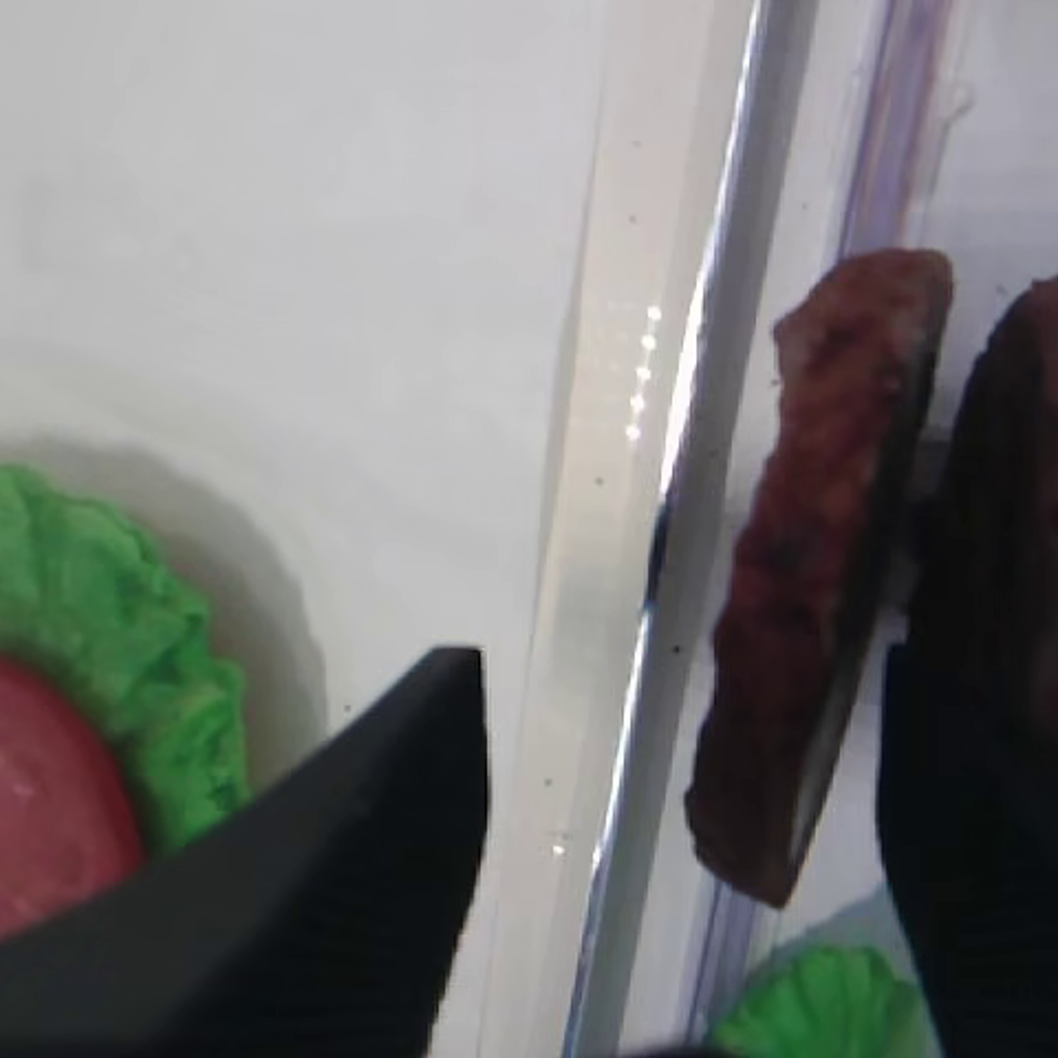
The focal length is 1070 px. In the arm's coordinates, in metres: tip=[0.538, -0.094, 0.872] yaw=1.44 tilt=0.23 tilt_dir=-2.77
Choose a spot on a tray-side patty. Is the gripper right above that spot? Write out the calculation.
Tray-side patty: at (825, 574)
Going straight down, the gripper lands at: (681, 715)
Offset right in the image ≈ 0.016 m
Offset up in the image ≈ 0.019 m
Image right, in the arm's axes = (cos(yaw), sin(yaw)) = (cos(1.44), sin(1.44)) = (0.130, 0.991)
Image up, in the arm's axes = (-sin(yaw), cos(yaw)) = (-0.991, 0.130)
Move = offset right · image right + offset up · image up = 0.016 · (0.130, 0.991) + 0.019 · (-0.991, 0.130) = (-0.017, 0.018) m
Goal = tip + move = (0.538, -0.094) + (-0.017, 0.018) = (0.521, -0.076) m
Length of the move = √((-0.017)² + 0.018²) = 0.025 m
Lined up (within 0.02 m)? 0.025 ≥ 0.02, so no
